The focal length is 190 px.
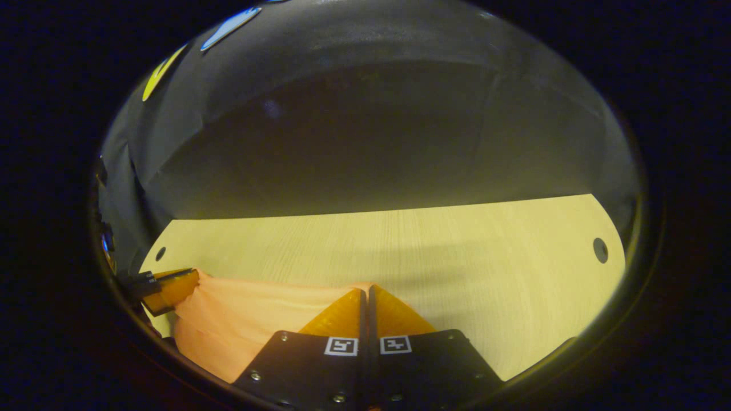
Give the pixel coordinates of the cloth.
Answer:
(245,319)

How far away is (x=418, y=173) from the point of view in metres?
0.183

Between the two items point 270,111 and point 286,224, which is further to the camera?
point 286,224

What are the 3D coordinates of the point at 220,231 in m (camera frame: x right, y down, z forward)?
(-0.258, 0.043, 0.246)

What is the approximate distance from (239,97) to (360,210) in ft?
0.703

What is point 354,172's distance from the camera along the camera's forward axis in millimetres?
188

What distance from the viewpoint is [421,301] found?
0.425 ft

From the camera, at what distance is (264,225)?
0.797 ft

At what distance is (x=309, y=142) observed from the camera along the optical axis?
0.161 meters

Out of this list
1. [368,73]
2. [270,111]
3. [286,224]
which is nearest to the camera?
[368,73]

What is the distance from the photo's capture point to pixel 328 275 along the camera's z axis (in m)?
0.164

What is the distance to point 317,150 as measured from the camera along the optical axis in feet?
0.554

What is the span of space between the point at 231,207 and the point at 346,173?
21.8cm

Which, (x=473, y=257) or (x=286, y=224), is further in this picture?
(x=286, y=224)

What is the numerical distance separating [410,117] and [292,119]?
0.353 feet

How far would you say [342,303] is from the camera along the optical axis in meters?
0.112

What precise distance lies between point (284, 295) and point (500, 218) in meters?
0.263

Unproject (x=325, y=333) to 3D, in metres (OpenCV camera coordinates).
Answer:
(-0.021, 0.073, 0.074)
